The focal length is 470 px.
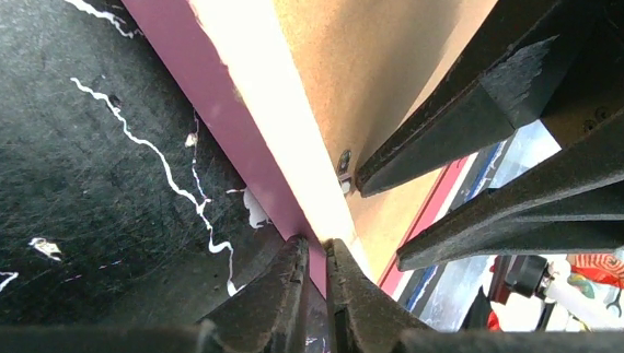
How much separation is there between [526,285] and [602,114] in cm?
111.6

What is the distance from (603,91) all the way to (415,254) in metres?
0.079

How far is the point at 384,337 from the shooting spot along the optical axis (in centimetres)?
7.2

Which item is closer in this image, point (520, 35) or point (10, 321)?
point (10, 321)

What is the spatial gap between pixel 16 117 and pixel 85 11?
0.066 feet

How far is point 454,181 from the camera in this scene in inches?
10.83

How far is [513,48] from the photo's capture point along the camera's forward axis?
0.132 metres

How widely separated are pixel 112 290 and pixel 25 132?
0.140 feet

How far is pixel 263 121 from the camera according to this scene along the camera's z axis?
0.096 m

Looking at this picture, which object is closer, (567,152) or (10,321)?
(10,321)

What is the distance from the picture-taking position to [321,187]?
126 mm

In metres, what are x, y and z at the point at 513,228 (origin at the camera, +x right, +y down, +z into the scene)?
(0.062, 0.016, 0.144)

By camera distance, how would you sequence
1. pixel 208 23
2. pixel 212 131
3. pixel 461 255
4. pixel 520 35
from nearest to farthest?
pixel 208 23 < pixel 212 131 < pixel 520 35 < pixel 461 255

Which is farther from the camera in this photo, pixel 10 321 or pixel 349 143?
pixel 349 143

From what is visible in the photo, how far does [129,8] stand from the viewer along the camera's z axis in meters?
0.081

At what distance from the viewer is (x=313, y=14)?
123 mm

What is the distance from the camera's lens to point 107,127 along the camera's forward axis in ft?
0.293

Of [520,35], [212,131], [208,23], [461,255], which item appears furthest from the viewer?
[461,255]

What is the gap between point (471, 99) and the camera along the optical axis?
14.4cm

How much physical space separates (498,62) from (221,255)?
0.097m

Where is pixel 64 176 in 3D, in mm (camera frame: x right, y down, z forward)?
(-44, 0, 85)

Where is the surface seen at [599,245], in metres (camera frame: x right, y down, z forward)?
(0.096, 0.023, 0.154)

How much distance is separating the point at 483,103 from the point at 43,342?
0.464 ft
